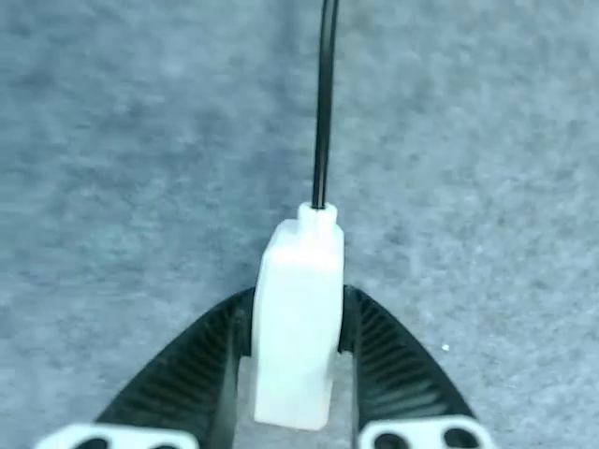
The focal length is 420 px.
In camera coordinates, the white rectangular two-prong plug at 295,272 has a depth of 10.5 cm.
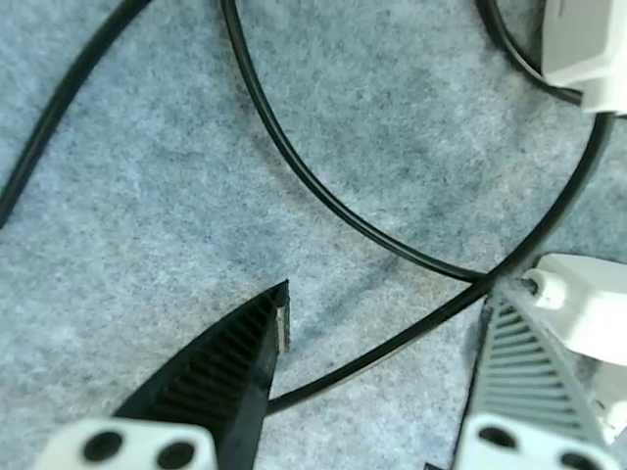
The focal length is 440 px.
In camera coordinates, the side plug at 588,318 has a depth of 12.1 cm.
